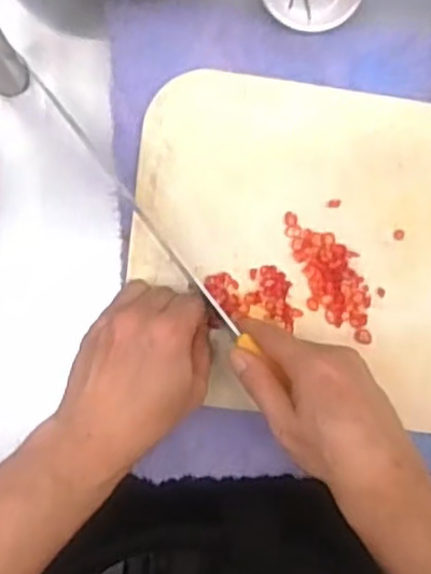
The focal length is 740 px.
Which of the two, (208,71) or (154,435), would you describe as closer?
(154,435)

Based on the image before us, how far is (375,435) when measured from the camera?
0.424m

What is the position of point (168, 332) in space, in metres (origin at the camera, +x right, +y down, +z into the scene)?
(-0.027, 0.028, 0.436)

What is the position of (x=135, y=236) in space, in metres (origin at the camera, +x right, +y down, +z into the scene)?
(-0.056, -0.034, 0.525)

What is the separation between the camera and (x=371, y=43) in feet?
1.733

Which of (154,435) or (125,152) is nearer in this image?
(154,435)

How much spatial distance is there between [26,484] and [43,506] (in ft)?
0.055

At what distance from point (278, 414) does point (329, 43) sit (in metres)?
0.265

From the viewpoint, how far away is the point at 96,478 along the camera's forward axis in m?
0.412

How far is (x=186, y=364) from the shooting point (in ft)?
1.450

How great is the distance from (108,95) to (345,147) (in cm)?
17.0

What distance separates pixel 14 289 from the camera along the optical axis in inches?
21.17

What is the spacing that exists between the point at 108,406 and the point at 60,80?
24.8 cm

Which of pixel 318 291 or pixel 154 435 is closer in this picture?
pixel 154 435

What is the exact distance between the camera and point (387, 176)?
0.525 meters

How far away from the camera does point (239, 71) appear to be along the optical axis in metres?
0.530

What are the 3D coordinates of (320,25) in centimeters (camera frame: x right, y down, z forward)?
(7.3, -17.9, 52.7)

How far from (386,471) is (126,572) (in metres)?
0.157

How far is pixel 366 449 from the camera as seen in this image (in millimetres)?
420

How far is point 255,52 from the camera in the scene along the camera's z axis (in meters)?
0.531

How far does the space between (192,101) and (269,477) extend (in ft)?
0.900
